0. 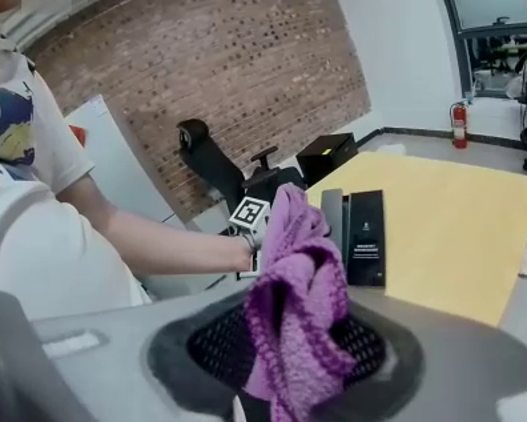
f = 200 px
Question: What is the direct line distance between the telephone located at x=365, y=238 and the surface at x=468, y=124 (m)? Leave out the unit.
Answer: 2.055

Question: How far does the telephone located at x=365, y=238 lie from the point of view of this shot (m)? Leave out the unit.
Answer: 0.324

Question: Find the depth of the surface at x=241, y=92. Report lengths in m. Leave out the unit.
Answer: 1.626

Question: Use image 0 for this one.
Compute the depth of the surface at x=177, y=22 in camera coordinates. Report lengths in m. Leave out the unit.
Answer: 1.210

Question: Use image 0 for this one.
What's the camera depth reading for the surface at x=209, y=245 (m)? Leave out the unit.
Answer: 0.369

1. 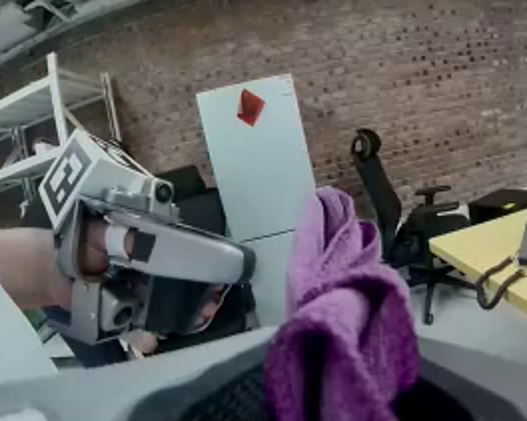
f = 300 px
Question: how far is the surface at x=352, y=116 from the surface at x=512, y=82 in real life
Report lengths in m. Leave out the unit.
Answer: 1.423

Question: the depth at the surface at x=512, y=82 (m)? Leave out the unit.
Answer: 1.789

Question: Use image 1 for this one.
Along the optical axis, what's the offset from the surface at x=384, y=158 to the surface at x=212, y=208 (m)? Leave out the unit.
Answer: -0.452

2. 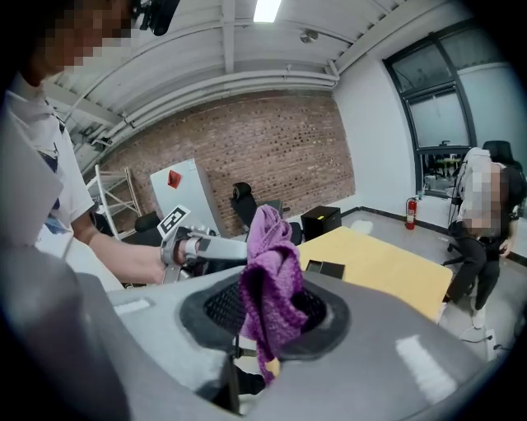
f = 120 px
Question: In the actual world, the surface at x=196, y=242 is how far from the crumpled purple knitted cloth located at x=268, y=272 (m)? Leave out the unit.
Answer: 0.139

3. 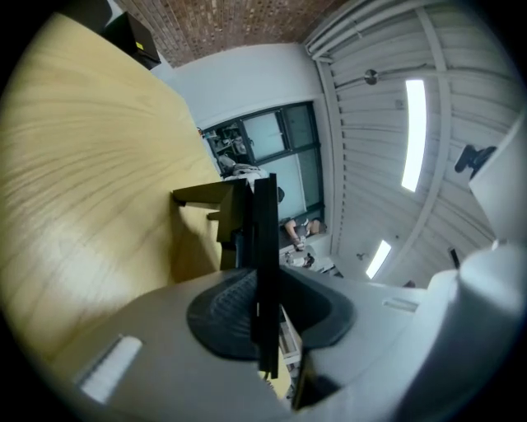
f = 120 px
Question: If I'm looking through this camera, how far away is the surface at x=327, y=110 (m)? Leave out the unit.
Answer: 1.799

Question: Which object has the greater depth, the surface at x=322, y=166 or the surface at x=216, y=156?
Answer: surface at x=322, y=166

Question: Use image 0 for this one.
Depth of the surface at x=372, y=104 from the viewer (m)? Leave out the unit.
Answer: 2.067

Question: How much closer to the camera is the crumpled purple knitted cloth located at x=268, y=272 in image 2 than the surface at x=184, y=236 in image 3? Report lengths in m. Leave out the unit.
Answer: 0.062

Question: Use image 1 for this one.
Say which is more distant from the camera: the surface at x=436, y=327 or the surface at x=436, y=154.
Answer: surface at x=436, y=154

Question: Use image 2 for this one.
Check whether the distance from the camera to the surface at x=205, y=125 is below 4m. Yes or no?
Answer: yes

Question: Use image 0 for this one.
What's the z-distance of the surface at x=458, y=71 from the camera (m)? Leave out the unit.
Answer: 1.068

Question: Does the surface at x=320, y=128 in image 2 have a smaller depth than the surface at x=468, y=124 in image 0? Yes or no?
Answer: no

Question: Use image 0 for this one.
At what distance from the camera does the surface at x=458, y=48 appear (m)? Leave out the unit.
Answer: 0.955

